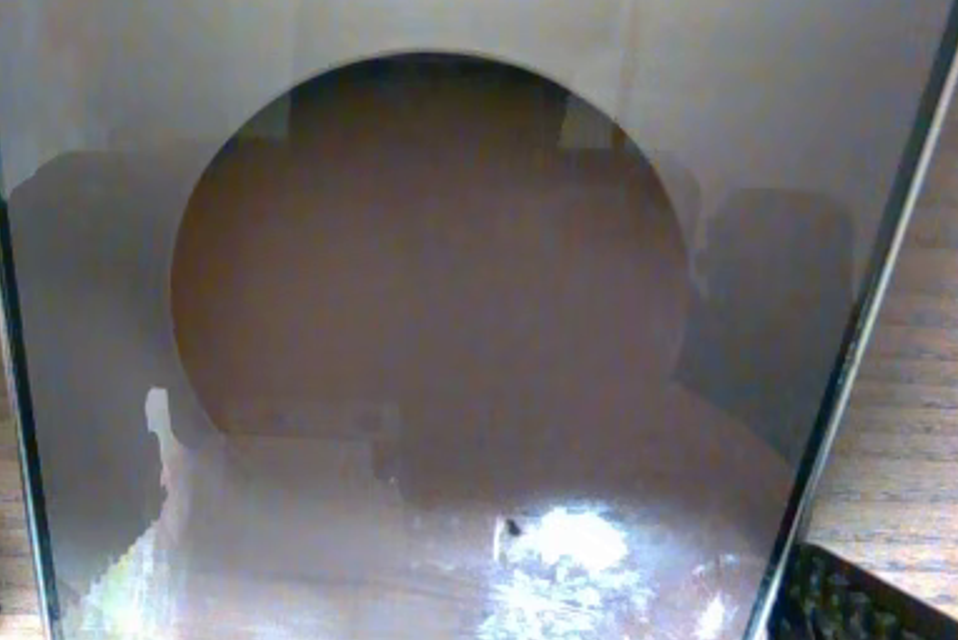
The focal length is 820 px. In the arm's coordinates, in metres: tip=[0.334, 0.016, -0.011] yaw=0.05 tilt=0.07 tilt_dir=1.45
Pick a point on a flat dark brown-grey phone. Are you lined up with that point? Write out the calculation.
Flat dark brown-grey phone: at (430, 400)
Spot straight below the gripper: (376, 587)
Offset right in the picture ~ 0.005 m
Offset up in the picture ~ 0.027 m
Picture right, in the arm's axes = (cos(yaw), sin(yaw)) = (cos(0.05), sin(0.05)) = (0.999, 0.050)
Picture up, in the arm's axes = (-sin(yaw), cos(yaw)) = (-0.050, 0.999)
Move = offset right * picture right + offset up * picture up = 0.005 * (0.999, 0.050) + 0.027 * (-0.050, 0.999) = (0.004, 0.027) m
Goal = tip + move = (0.334, 0.016) + (0.004, 0.027) = (0.338, 0.043) m
Distance to move = sqrt(0.004**2 + 0.027**2) = 0.027 m
Lined up (within 0.02 m)? 0.027 >= 0.02, so no
